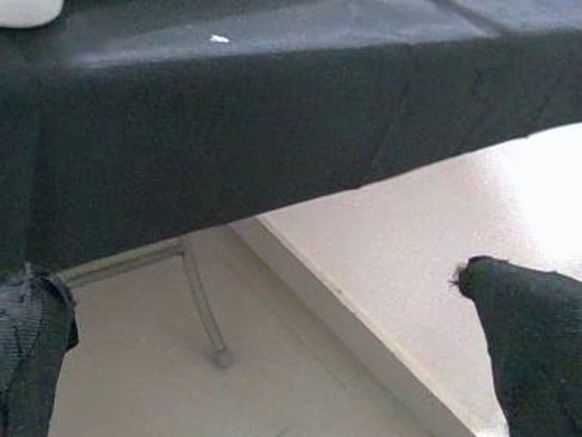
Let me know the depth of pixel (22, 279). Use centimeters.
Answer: 8.6 centimeters
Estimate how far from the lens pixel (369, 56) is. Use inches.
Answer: 14.2 inches
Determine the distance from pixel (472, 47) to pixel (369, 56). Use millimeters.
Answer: 112 millimeters
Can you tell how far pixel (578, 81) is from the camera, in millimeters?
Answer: 611 millimeters
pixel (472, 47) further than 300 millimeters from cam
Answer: yes
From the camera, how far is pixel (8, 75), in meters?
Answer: 0.221 meters
